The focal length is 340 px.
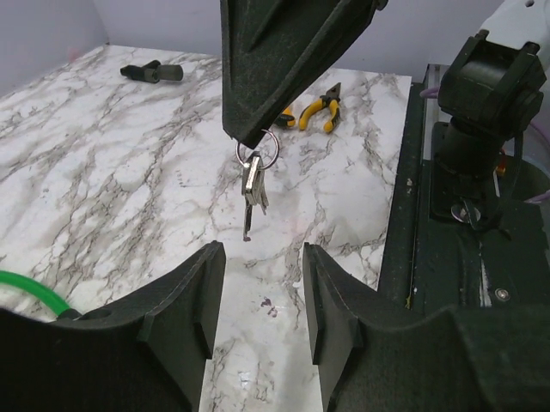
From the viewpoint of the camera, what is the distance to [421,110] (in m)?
0.539

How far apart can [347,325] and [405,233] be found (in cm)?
32.0

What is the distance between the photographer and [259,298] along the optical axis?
1.018 feet

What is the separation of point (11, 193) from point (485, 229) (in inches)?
22.25

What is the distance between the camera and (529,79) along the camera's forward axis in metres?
0.304

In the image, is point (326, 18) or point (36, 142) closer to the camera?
point (326, 18)

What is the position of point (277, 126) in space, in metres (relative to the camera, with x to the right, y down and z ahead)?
(-0.001, -0.128, 0.514)

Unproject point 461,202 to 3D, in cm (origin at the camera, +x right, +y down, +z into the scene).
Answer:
(20.8, -0.9, 37.9)

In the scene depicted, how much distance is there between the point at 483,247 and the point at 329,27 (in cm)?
30.6

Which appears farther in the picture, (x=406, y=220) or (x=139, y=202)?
(x=139, y=202)

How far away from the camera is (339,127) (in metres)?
0.507

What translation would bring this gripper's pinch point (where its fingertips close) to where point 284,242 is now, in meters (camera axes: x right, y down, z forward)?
(0.013, 0.015, 0.206)

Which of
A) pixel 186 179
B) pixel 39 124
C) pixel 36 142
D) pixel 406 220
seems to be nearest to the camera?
pixel 406 220

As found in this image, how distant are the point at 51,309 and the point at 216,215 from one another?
0.182 metres

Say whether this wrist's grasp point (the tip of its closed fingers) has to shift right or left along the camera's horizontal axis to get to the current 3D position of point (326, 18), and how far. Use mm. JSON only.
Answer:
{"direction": "right", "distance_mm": 25}

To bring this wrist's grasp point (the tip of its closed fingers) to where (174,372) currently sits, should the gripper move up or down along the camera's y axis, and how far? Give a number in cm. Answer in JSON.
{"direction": "down", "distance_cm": 2.3}

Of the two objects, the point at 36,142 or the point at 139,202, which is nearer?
the point at 139,202

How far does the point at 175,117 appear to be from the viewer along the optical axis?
54.6cm

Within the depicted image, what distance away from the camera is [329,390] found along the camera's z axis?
9.0 centimetres

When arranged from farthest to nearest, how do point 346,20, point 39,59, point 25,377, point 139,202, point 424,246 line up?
point 39,59, point 139,202, point 424,246, point 346,20, point 25,377

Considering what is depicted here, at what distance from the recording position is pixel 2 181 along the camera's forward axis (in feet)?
1.451

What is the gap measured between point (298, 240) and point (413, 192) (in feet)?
0.527

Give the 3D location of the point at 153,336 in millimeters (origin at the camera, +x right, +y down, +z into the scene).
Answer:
(-26, 27, 71)

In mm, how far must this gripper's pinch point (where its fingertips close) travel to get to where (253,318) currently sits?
167

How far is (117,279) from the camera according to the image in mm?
329

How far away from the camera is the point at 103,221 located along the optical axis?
0.385m

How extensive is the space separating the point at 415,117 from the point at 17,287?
0.554m
